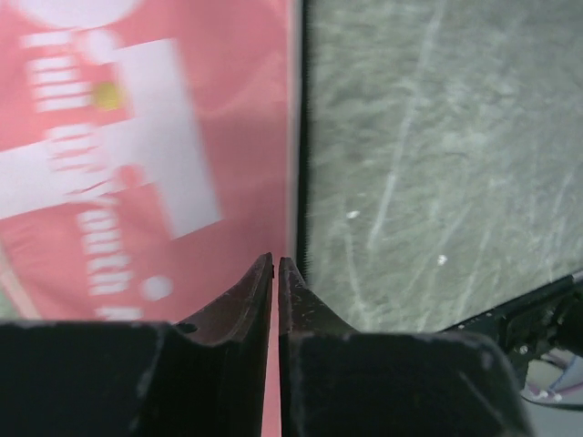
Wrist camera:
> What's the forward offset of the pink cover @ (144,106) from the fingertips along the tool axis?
5.3 cm.
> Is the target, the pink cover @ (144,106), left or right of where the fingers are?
Left.
